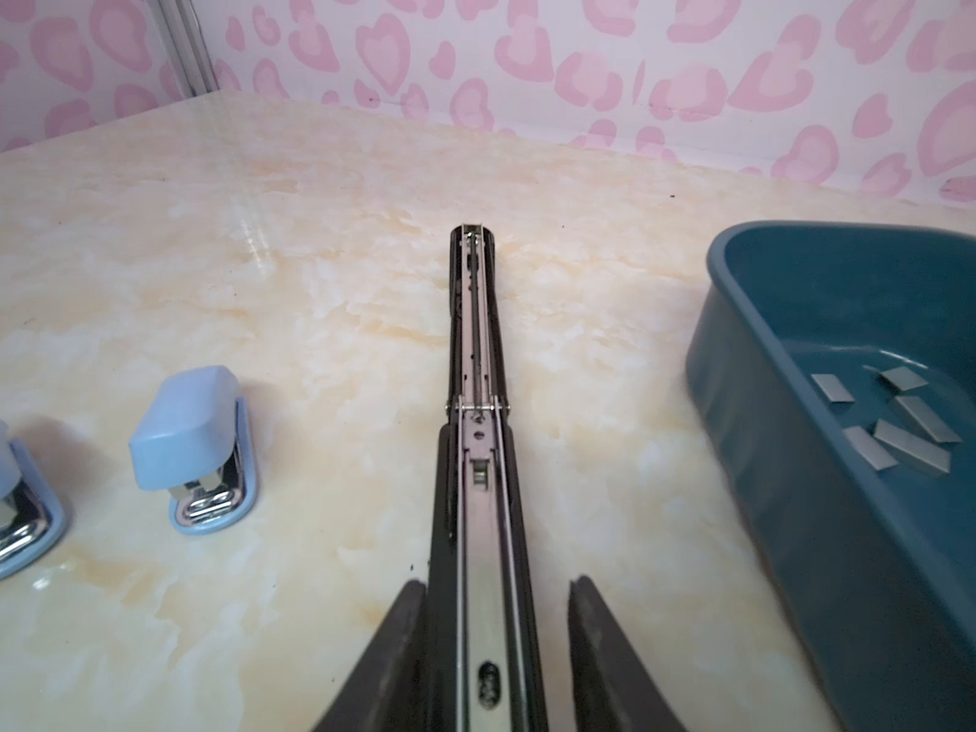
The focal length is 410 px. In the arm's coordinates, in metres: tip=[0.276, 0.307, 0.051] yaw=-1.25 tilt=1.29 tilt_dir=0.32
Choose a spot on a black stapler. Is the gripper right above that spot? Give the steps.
Black stapler: pixel (477, 507)
Going straight down, the gripper lands at: (489, 627)
Gap right in the image: about -0.004 m
Gap up in the image: about 0.032 m
Image right, in the arm's axes = (cos(yaw), sin(yaw)) = (cos(-1.25), sin(-1.25)) = (0.315, -0.949)
Image up, in the arm's axes = (-sin(yaw), cos(yaw)) = (0.949, 0.315)
Move = gap right * image right + gap up * image up = -0.004 * (0.315, -0.949) + 0.032 * (0.949, 0.315) = (0.029, 0.014) m
New position = tip + move = (0.276, 0.307) + (0.029, 0.014) = (0.305, 0.321) m
Length of the move = sqrt(0.029^2 + 0.014^2) = 0.032 m
Lined up (within 0.02 m)? 0.032 >= 0.02, so no
